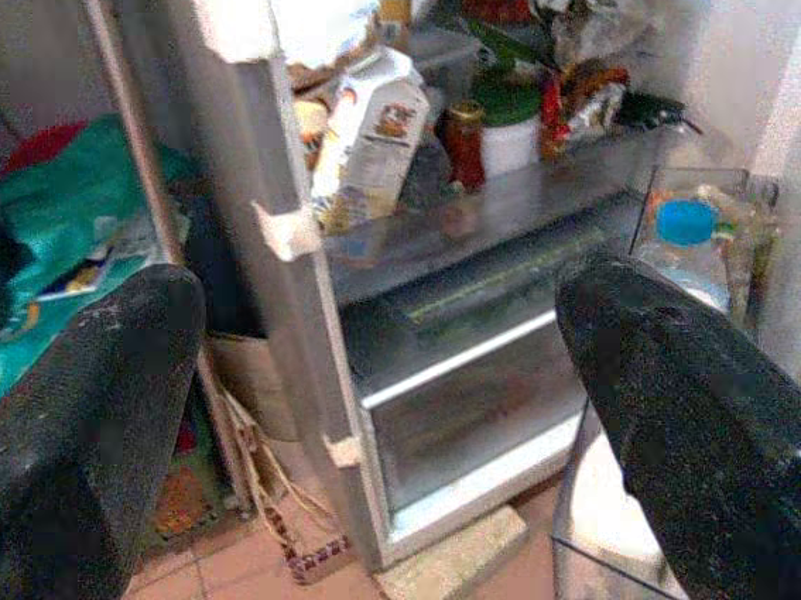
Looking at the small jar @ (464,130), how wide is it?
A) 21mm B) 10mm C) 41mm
C)
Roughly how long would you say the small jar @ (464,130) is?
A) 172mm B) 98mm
B)
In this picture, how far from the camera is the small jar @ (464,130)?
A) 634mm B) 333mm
A)
